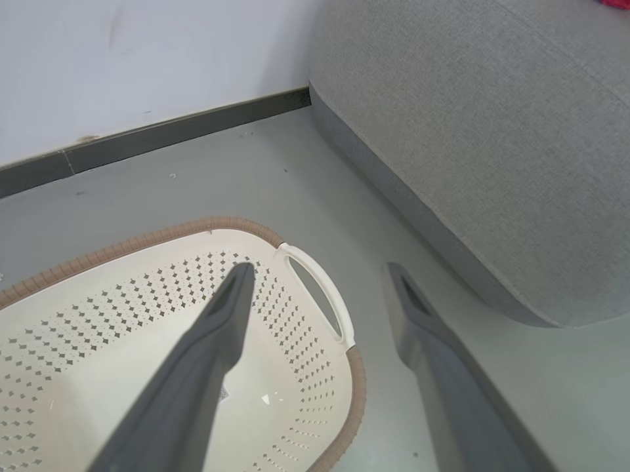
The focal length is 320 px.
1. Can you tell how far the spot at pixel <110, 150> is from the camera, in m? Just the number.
0.482
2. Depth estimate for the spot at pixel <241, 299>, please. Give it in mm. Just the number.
89
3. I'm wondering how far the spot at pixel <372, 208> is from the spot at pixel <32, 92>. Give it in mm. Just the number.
492
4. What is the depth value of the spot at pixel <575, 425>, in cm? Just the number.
45.3
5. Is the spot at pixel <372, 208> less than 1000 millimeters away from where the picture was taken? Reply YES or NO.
YES
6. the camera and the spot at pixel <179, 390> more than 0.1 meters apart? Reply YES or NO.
NO
